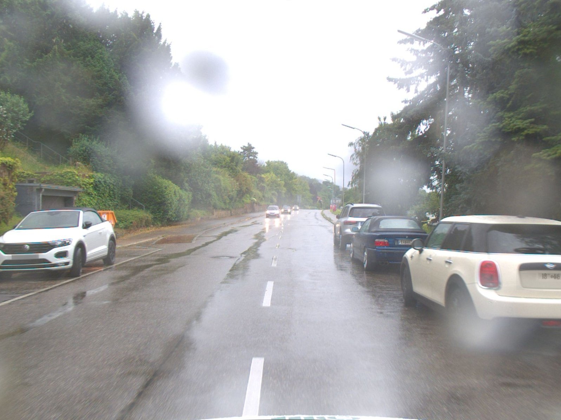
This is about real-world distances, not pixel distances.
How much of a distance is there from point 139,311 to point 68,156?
2993 cm

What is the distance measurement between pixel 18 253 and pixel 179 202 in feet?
86.9

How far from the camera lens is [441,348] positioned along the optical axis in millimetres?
6212

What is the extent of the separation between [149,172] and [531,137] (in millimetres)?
26685

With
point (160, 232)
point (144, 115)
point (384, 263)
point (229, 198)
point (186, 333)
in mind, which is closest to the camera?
point (186, 333)

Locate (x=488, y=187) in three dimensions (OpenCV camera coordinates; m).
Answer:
(7.24, -0.76, 19.65)

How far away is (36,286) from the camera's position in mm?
11784

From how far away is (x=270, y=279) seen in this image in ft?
39.9

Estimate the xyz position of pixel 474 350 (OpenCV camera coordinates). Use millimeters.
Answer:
(2126, 1473, 6206)

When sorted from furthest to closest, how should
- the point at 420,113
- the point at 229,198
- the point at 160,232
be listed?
the point at 229,198 → the point at 160,232 → the point at 420,113

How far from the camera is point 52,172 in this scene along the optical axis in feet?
94.5

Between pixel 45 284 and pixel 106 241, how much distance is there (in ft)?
10.5

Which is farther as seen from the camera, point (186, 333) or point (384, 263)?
point (384, 263)

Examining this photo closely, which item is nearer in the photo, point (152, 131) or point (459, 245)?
point (459, 245)

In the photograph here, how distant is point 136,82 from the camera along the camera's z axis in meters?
38.4

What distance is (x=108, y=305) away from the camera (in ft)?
28.4

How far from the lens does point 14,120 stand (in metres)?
29.5

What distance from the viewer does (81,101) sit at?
110 feet

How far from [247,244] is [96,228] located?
944 cm

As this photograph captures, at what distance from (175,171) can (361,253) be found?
988 inches

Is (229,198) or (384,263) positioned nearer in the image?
(384,263)

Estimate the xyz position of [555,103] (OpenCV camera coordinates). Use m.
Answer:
(6.08, -2.25, 12.45)

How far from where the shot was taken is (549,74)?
12.9 metres
